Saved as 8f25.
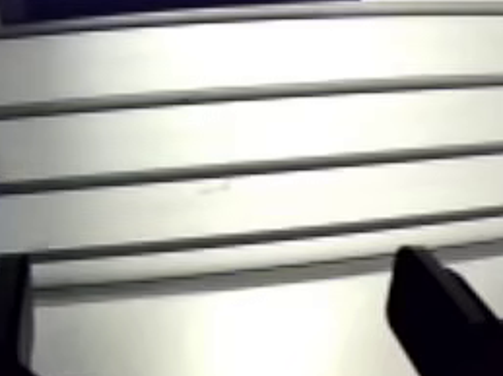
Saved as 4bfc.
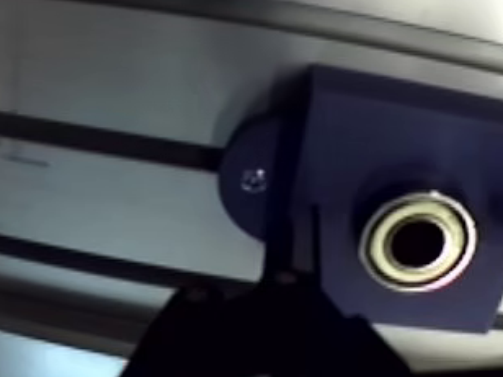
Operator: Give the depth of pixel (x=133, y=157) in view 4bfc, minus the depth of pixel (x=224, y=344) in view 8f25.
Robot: -311 mm
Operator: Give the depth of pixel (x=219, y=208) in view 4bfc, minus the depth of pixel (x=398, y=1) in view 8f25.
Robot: -253 mm
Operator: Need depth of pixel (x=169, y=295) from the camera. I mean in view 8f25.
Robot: About 493 mm
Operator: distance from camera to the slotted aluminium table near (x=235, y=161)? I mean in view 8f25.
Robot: About 479 mm
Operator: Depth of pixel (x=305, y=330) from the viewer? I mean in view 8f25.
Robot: About 528 mm
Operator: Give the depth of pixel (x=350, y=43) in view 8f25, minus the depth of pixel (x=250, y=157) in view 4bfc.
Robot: 277 mm
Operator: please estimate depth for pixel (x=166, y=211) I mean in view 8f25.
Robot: About 480 mm
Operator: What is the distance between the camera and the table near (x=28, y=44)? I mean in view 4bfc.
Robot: About 188 mm
